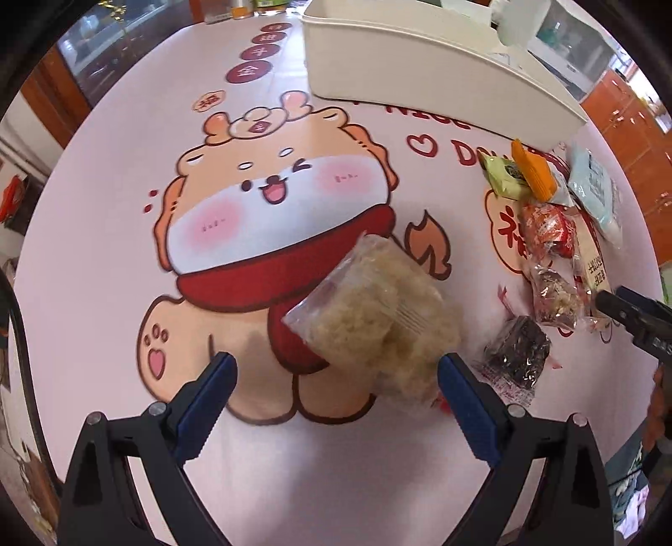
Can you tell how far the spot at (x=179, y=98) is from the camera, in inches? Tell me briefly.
Somewhere near 7.7 inches.
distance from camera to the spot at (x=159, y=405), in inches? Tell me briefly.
Depth: 2.6 inches.
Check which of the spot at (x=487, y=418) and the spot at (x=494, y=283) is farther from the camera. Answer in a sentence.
The spot at (x=494, y=283) is further.
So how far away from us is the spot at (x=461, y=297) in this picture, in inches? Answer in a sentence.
The spot at (x=461, y=297) sits about 6.0 inches away.
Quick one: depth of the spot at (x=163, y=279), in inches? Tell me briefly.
Maybe 5.6 inches.
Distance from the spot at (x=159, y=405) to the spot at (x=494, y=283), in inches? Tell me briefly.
7.8 inches
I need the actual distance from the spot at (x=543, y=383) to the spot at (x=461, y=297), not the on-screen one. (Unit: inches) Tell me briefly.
~4.1 inches
